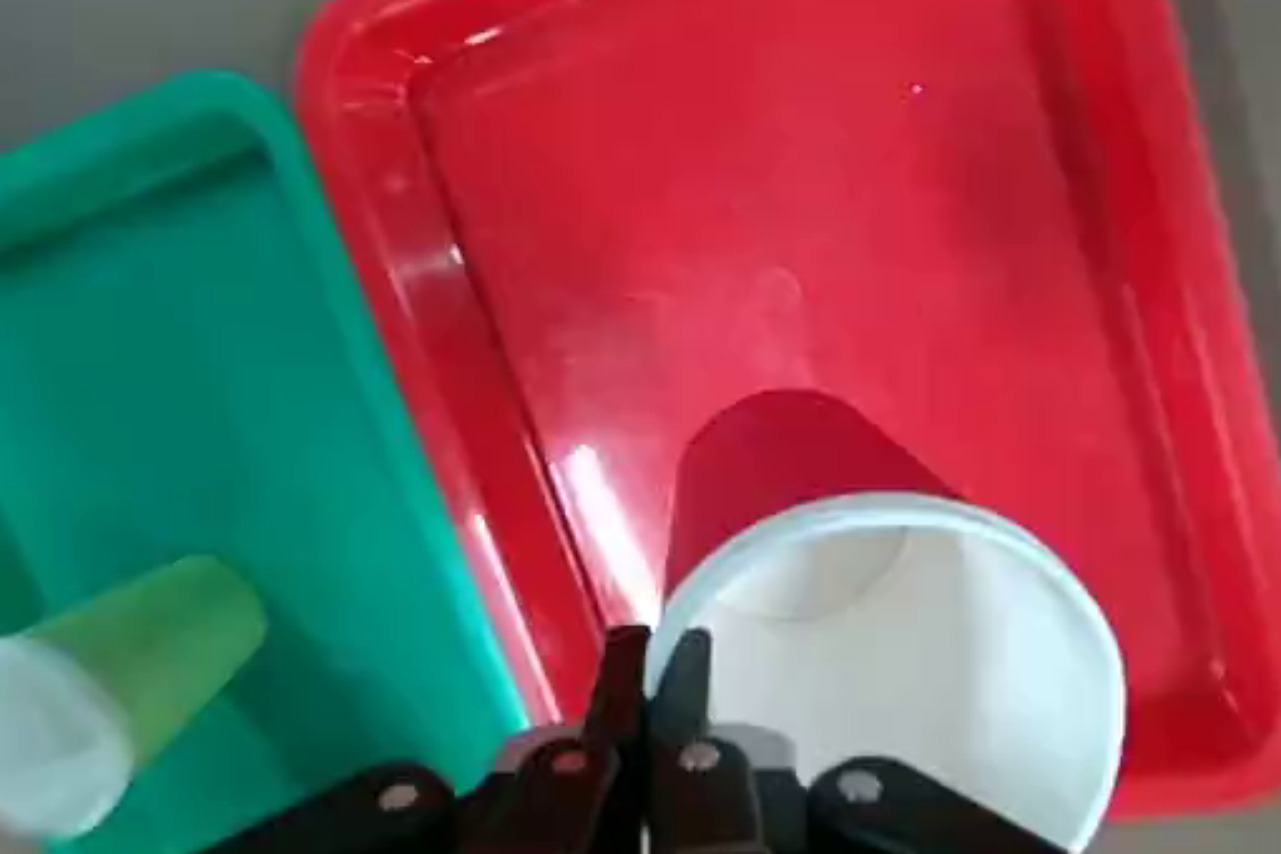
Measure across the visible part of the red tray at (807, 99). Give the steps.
Real size ≈ 25.4 cm
Edges: (420, 428), (1223, 233)
Apparent size = √((1223 − 420)² + (428 − 233)²) = 826 px
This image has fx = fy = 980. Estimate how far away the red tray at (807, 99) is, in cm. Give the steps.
Depth = focal length × real size ÷ apparent size = 980 × 25.4 ÷ 826 = 30.1 cm
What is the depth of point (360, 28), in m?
0.301
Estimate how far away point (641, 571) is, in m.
0.358
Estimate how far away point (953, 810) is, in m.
0.098
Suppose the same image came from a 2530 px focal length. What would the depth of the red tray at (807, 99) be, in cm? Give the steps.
Depth = focal length × real size ÷ apparent size = 2530 × 25.4 ÷ 826 = 77.8 cm
